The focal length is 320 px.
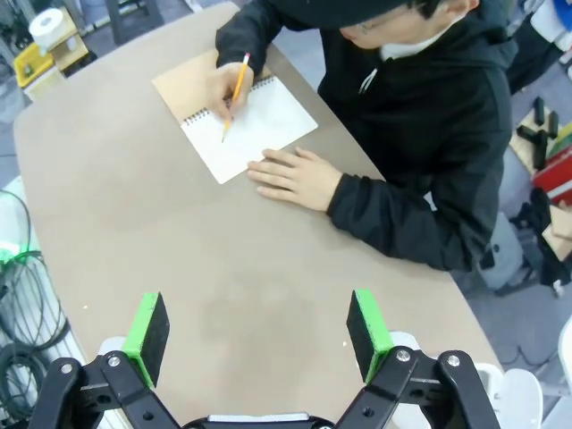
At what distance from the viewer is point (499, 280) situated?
103.1 centimetres

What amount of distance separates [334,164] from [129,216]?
36.2cm

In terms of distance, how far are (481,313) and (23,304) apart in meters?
1.82

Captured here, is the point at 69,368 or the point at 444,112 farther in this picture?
the point at 444,112

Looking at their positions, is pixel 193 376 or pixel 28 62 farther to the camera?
pixel 28 62

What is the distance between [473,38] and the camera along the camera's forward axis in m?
0.34

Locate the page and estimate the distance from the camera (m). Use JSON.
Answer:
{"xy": [254, 125], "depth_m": 0.564}

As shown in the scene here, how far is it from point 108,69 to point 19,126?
0.25 meters

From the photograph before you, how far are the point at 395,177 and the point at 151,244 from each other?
46.7cm

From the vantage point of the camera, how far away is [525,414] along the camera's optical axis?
10.27 inches

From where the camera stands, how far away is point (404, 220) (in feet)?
1.56

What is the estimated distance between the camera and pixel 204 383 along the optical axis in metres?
0.44

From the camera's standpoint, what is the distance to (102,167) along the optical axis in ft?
1.70

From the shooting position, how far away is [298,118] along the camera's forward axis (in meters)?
0.58

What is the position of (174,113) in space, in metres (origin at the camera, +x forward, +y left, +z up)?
(0.558, 0.208, 0.201)

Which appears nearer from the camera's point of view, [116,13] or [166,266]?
[166,266]

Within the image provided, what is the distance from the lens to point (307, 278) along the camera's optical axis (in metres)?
0.50

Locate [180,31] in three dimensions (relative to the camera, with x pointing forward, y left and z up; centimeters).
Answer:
(62.1, 24.1, 43.0)
